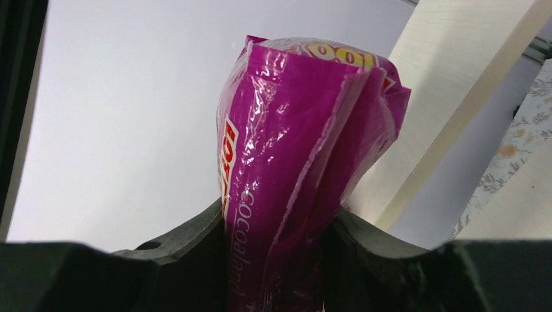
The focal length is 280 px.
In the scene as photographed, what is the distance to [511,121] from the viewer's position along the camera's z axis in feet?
1.866

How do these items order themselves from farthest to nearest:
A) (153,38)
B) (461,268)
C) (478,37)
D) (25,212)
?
(25,212) > (153,38) > (478,37) > (461,268)

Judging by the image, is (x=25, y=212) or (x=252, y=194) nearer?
(x=252, y=194)

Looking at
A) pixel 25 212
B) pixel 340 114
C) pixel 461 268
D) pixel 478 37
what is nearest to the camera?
pixel 461 268

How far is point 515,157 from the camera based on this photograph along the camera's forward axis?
525mm

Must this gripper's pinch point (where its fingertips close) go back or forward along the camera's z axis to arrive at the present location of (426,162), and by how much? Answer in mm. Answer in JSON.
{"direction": "forward", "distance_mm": 85}

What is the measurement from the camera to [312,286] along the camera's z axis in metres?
0.105

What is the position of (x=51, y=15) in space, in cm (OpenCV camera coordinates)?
(-42.7, -27.1, 52.3)

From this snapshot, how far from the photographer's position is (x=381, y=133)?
8.8cm

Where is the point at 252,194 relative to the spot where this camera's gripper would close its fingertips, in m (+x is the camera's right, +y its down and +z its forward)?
(-0.007, -0.008, -0.067)

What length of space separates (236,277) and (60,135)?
0.660m

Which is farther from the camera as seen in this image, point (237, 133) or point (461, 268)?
point (237, 133)

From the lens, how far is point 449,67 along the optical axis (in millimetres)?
240

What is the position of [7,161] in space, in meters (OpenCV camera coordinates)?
(-1.982, 0.016, 2.035)

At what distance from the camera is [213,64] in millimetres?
557

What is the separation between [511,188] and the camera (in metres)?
0.448

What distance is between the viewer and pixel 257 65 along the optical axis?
0.243 feet

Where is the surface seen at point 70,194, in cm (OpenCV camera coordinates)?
(-45.8, 7.8, 61.3)

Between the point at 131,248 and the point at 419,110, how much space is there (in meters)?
0.667

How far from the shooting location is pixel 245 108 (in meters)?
0.078

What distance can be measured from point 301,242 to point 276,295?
2.4 cm

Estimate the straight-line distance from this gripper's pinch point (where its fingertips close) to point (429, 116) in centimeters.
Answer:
17.1

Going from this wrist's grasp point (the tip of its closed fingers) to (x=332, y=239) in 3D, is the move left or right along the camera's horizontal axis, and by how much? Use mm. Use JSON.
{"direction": "right", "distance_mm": 18}

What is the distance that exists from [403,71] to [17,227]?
0.836 m

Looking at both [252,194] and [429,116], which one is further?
[429,116]

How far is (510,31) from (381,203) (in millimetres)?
163

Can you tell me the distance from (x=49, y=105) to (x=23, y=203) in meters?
0.234
